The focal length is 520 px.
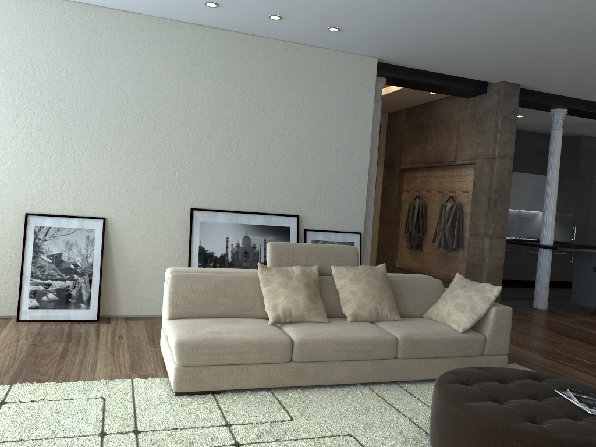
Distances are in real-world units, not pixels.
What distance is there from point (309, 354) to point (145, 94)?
10.3ft

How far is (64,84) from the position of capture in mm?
4857

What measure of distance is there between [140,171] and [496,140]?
14.3 ft

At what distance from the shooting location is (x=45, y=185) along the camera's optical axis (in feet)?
15.9

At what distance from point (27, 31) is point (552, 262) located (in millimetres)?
9319

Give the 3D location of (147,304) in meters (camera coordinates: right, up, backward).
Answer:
(-1.53, -0.82, -5.23)

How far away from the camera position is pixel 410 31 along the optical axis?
16.3 feet

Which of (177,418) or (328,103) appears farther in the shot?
(328,103)

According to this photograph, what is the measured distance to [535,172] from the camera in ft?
33.3

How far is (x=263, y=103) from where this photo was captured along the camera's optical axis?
5.50 metres

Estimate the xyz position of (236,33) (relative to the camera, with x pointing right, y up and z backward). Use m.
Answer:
(-0.64, 1.97, -5.36)

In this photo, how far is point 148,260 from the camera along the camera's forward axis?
205 inches

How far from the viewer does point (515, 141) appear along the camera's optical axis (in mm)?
9940

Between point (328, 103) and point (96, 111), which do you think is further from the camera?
point (328, 103)

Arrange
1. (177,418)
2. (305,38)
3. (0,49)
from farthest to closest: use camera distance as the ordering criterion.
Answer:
(305,38), (0,49), (177,418)

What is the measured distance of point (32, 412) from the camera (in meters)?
2.82

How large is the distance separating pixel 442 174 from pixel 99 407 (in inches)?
242

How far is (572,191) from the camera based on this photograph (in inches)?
396

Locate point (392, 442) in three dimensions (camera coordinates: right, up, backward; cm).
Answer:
(51, -118, -278)

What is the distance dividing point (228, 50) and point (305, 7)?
1124mm

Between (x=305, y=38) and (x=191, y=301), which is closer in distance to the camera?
(x=191, y=301)

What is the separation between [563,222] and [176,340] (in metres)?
9.29

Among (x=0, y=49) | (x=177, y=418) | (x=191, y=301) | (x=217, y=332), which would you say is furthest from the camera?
(x=0, y=49)
